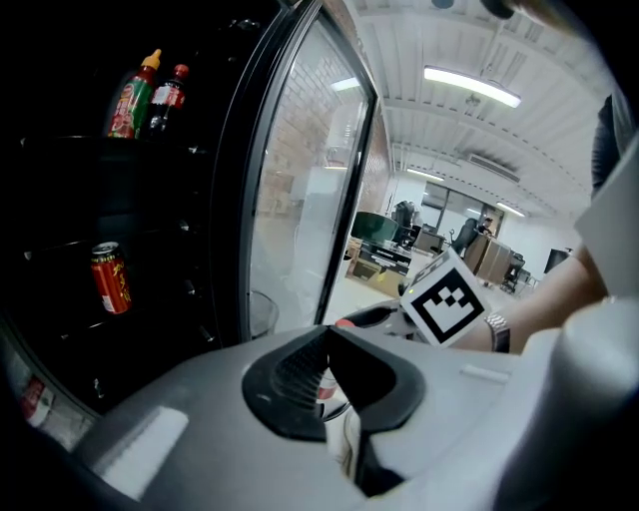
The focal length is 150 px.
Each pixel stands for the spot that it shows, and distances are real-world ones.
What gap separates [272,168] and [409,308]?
27.0 cm

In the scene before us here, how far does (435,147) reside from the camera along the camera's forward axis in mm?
2720

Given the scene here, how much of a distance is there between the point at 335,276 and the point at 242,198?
1.383ft

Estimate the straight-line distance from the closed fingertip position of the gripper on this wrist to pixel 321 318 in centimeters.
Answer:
53.1

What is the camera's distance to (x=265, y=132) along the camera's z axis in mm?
154

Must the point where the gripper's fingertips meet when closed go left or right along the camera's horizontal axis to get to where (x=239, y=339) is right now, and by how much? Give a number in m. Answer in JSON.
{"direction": "left", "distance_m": 0.174}

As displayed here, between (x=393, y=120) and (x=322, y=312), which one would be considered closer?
(x=322, y=312)

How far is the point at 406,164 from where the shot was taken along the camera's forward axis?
4.015 meters

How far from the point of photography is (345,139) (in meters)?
0.354

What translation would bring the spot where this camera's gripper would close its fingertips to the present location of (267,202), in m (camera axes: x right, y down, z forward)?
(-0.108, -0.145, 0.140)

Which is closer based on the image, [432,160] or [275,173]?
[275,173]

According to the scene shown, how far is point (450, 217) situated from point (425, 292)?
229.56 inches

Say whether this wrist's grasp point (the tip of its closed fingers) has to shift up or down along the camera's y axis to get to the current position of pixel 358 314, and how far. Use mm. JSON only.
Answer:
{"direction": "down", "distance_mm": 43}

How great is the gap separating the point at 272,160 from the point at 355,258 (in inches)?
48.81

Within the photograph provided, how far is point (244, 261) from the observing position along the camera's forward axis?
201 millimetres

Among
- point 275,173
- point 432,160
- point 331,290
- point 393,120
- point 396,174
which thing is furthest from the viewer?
point 396,174

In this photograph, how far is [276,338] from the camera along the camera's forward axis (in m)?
0.083

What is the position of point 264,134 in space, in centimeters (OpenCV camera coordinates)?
(-7.5, -15.1, 15.4)

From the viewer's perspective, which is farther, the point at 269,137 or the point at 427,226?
the point at 427,226

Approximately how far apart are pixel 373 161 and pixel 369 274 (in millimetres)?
2177

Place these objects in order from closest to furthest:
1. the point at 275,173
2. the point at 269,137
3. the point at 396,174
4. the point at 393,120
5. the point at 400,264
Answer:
the point at 269,137 → the point at 275,173 → the point at 400,264 → the point at 393,120 → the point at 396,174

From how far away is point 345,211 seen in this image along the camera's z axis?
462mm

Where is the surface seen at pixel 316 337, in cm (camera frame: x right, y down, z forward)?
(-0.5, 5.5, 9.0)

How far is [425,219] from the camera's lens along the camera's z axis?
4.400 meters

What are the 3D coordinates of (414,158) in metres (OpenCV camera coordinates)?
(2.587, -2.714, 3.485)

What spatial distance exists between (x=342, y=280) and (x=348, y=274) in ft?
0.313

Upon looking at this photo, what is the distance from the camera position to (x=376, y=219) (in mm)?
1997
